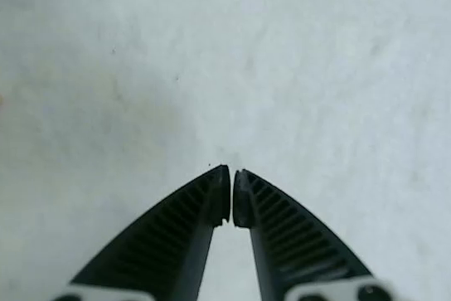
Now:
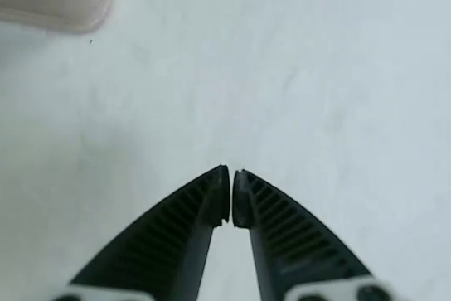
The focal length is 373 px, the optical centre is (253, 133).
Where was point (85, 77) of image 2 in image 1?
[128, 5]
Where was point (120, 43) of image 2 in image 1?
out of view
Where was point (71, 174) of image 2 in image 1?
[99, 126]
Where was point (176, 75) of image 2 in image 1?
[239, 21]
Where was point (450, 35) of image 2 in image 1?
out of view
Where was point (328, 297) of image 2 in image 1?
on the gripper
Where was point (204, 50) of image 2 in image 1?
out of view
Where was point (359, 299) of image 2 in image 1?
on the gripper
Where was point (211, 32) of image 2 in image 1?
out of view
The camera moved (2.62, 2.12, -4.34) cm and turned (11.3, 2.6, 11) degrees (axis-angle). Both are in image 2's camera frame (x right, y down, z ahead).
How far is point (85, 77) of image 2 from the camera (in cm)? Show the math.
Same point in image 1: (128, 5)
Lens distortion: small
Without the rotation = (128, 5) rotated by (-11.3, -2.6, -11) degrees = (100, 108)
Disparity in y = 108 - 77 = 31 px
Pixels from centre = 108 - 133 = -25 px
Depth = (focal length * move down - pixels from centre * move ahead) / disparity = (373 * 2.12 - (-25) * (-4.34)) / 31 = (790.76 - 108.5) / 31 = 682.26 / 31 = 22.0 cm
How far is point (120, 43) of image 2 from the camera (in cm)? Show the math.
Same point in image 1: out of view, so can't triangulate
Estimated depth ≈ 23.3 cm
